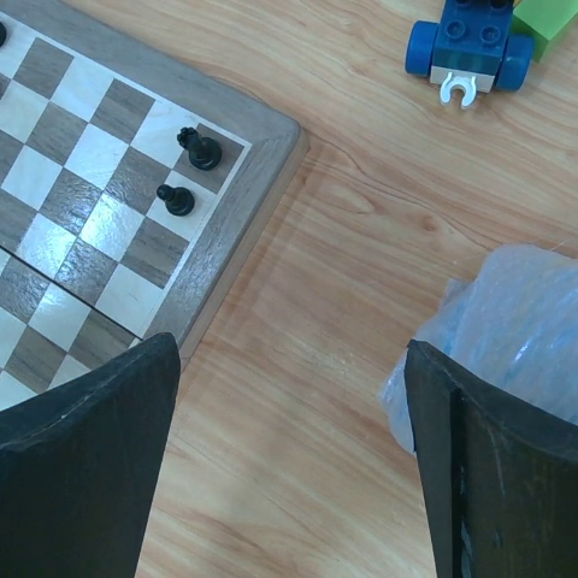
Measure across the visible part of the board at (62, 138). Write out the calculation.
True size: about 14.3 cm
Edge pixels: (1, 247), (122, 33)
Size in the image = sqrt((122 - 1)^2 + (247 - 33)^2) = 246 px
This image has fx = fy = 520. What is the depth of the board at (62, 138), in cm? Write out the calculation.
Distance from the camera = focal length * true size / size in the image = 520 * 14.3 / 246 = 30.2 cm
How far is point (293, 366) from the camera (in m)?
0.29
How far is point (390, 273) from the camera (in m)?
0.28
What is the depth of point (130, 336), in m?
0.28
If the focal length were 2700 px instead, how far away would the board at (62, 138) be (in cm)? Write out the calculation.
Distance from the camera = focal length * true size / size in the image = 2700 * 14.3 / 246 = 157.0 cm
